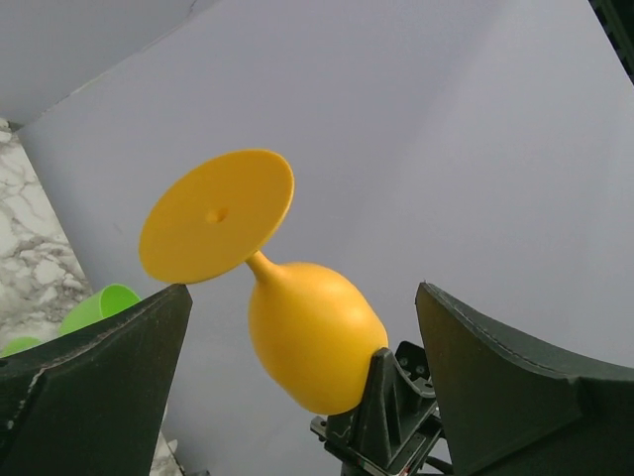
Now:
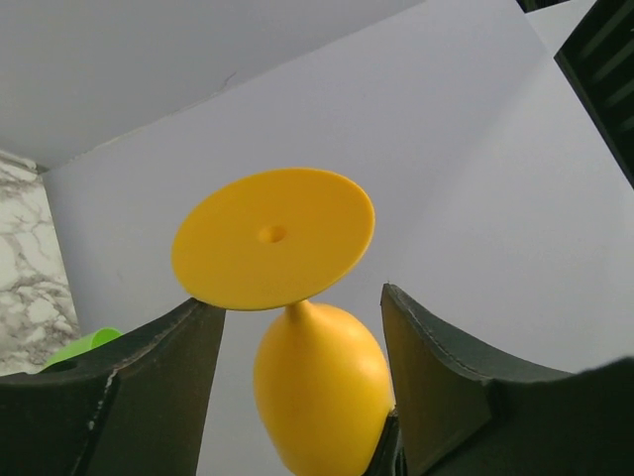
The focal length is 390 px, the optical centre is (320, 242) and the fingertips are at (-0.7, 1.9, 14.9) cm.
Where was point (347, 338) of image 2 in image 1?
[322, 291]
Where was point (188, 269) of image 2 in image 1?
[150, 256]
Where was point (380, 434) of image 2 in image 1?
[368, 371]
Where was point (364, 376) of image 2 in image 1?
[343, 323]
